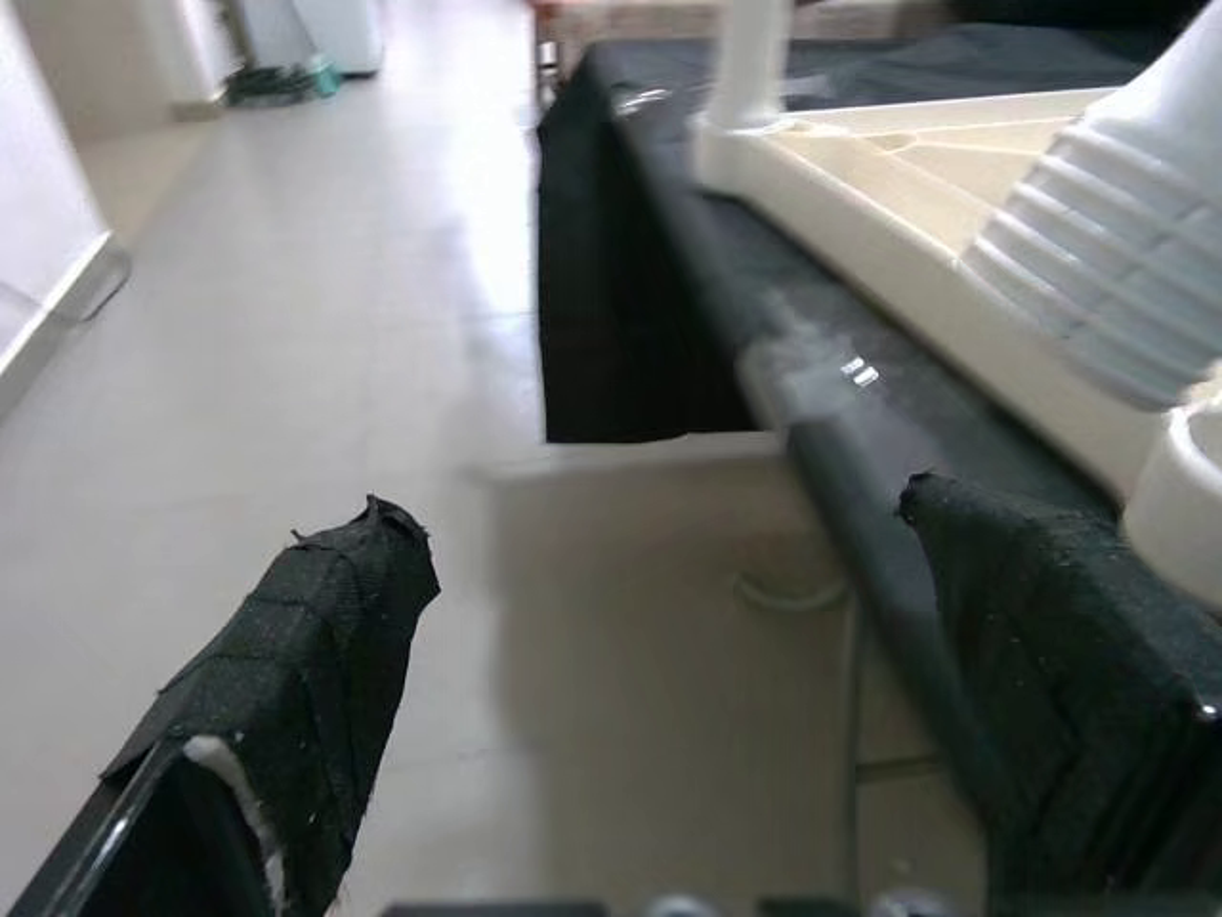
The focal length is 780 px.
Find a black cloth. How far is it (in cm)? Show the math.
Position in the image: (1089, 660)
Edge pixels: (1043, 503), (1141, 856)
Apparent size = √((1141 − 1043)² + (856 − 503)²) = 366 px
Physical size ≈ 3.4 cm
Distance = focal length × physical size ÷ apparent size = 780 × 3.4 ÷ 366 = 7.2 cm
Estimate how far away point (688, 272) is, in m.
0.51
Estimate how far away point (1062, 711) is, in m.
0.07
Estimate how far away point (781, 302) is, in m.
0.41
